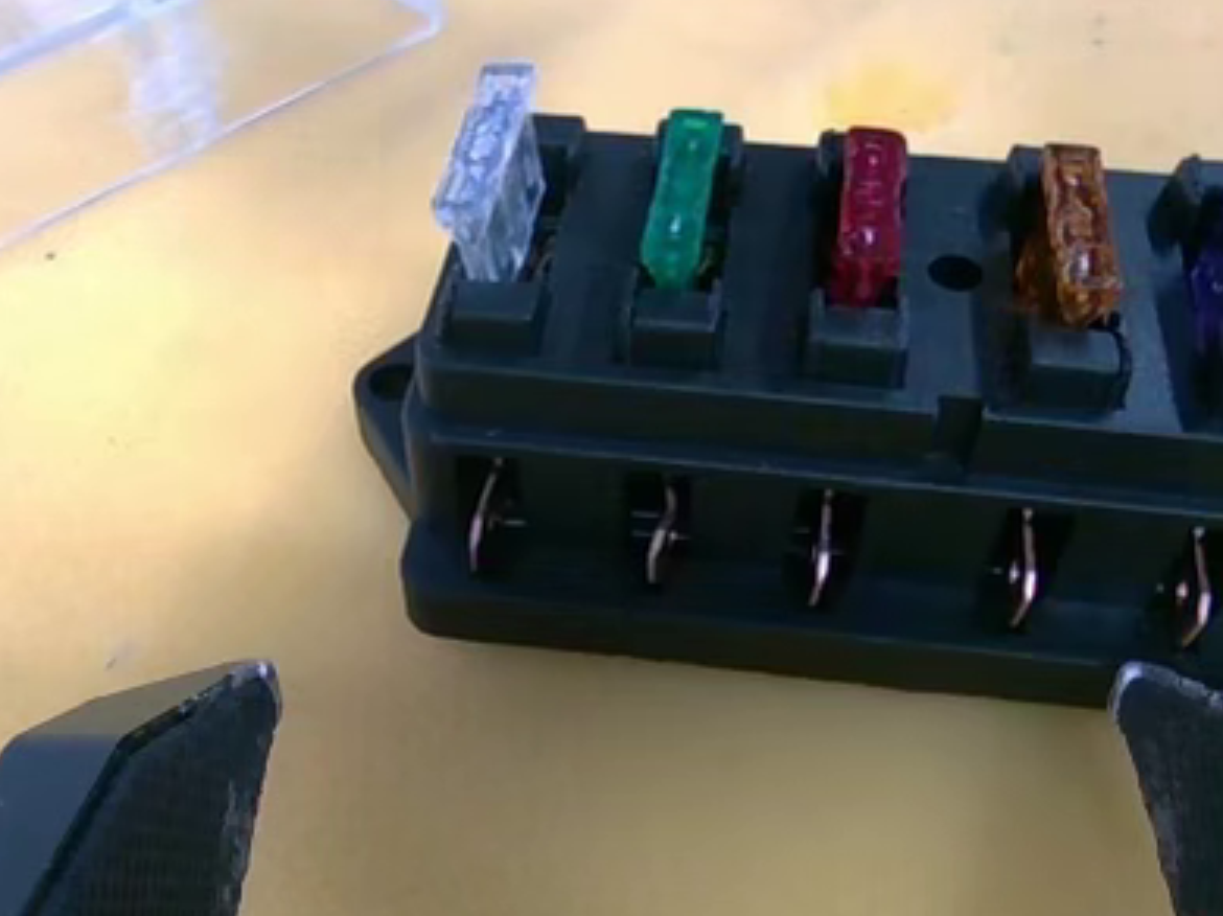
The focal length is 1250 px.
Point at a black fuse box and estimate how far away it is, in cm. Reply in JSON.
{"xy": [945, 490], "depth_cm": 10.9}
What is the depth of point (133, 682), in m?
0.122
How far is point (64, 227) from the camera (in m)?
0.162
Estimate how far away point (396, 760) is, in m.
0.116
